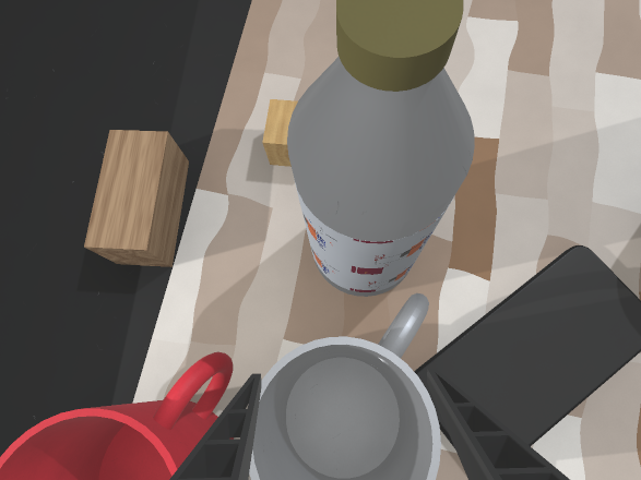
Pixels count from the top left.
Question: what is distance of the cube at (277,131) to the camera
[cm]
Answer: That's 29.9 centimeters.

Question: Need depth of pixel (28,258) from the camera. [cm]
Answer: Approximately 31.9 centimeters.

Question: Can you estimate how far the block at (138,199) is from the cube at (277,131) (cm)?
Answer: That's roughly 9.6 centimeters.

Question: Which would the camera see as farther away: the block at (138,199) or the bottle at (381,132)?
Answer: The block.

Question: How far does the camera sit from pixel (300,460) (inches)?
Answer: The camera is 10.4 inches from pixel (300,460).

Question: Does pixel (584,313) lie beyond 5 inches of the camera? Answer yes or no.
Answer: Yes

